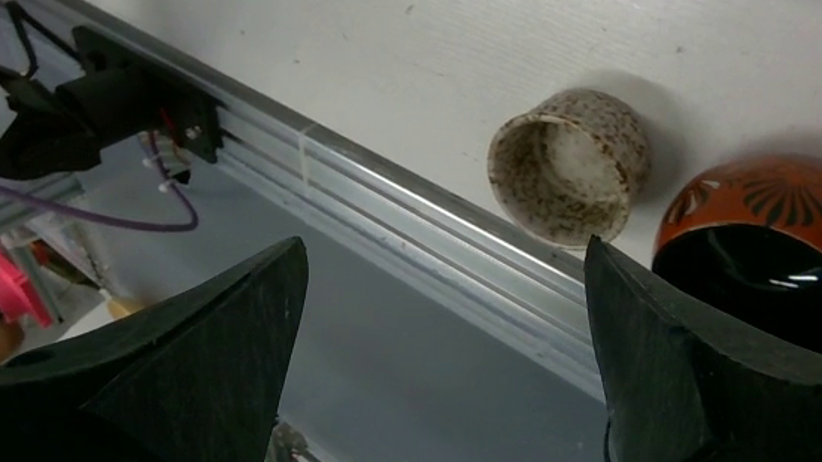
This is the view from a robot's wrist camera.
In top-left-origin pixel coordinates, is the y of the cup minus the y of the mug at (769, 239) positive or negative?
Negative.
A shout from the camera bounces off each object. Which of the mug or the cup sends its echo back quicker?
The mug.
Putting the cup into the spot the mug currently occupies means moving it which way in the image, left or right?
Right.
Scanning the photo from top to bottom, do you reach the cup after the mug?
No.
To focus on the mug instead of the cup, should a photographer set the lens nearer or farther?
Nearer.
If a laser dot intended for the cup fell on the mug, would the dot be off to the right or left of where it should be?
Right.
